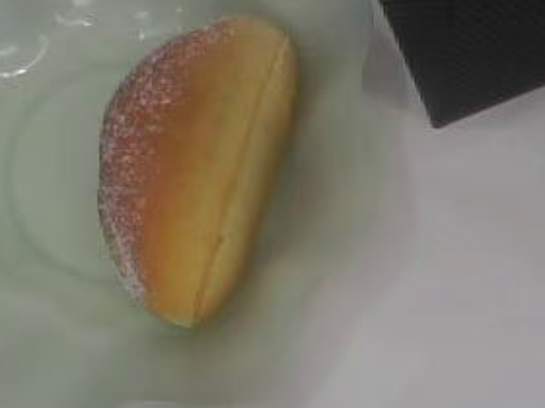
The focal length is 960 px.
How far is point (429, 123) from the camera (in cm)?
38.3
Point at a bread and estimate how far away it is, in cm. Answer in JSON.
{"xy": [197, 121], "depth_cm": 32.5}
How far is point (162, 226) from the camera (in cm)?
32.2
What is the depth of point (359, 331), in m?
0.372
